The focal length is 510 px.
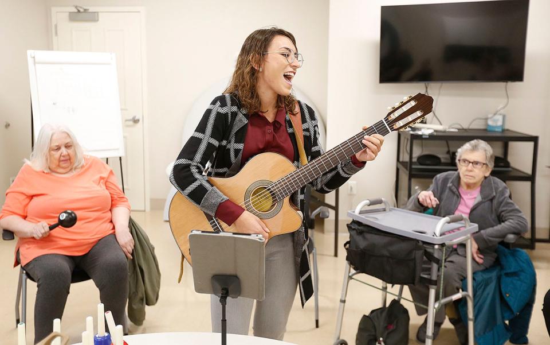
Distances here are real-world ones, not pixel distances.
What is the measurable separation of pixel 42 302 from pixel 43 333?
0.43ft

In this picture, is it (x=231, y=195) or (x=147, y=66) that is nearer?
(x=231, y=195)

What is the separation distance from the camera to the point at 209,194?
1.52 metres

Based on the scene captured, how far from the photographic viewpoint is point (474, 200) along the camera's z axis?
8.82ft

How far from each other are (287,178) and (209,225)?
30 centimetres

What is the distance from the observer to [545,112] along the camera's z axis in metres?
4.03

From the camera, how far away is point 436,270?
6.87 feet

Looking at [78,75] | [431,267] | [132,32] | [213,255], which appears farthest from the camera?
[132,32]

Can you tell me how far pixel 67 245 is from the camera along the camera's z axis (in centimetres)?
239

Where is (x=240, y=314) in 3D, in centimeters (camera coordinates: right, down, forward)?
(-11, 43, 156)

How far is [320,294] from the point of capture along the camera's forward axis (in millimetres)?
3188

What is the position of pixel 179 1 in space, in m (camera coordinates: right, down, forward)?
(-0.94, -1.68, 5.02)

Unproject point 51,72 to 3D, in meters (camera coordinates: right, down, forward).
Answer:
(-1.72, -0.77, 3.94)

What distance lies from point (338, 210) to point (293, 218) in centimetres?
233

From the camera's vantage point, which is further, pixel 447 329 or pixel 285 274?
pixel 447 329

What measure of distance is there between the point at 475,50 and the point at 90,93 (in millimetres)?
3032

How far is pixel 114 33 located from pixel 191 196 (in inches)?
159

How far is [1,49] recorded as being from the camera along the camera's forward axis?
435 centimetres

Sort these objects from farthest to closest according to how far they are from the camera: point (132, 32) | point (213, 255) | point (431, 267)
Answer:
point (132, 32), point (431, 267), point (213, 255)

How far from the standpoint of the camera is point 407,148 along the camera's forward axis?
4.29 m

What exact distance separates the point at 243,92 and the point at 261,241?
2.27ft

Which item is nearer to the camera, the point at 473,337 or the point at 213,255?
the point at 213,255

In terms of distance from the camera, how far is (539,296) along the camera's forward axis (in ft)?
10.3
